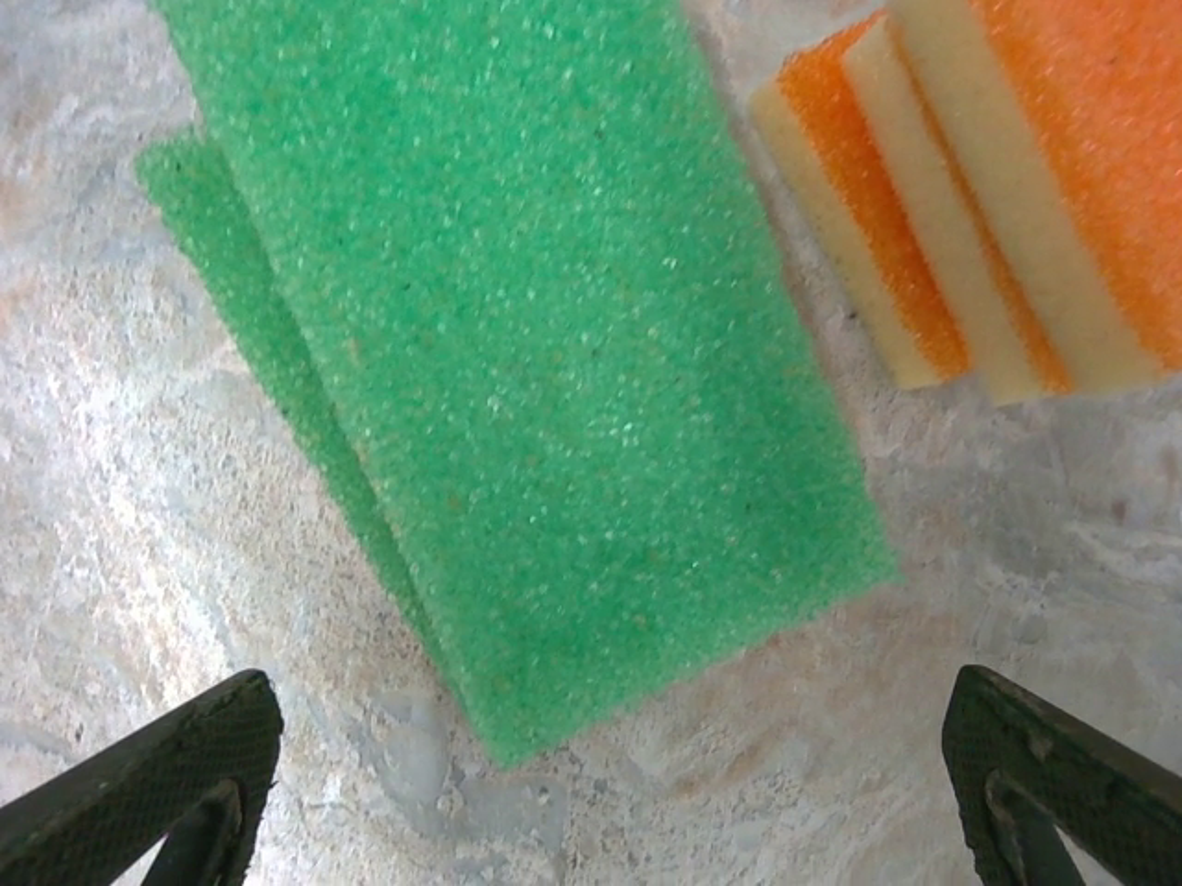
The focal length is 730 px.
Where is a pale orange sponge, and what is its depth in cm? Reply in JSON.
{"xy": [809, 124], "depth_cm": 13.3}
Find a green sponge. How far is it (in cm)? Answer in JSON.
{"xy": [499, 203], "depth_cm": 9.9}
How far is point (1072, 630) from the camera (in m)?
0.163
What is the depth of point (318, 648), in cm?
13.5
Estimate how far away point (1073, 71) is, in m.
0.091
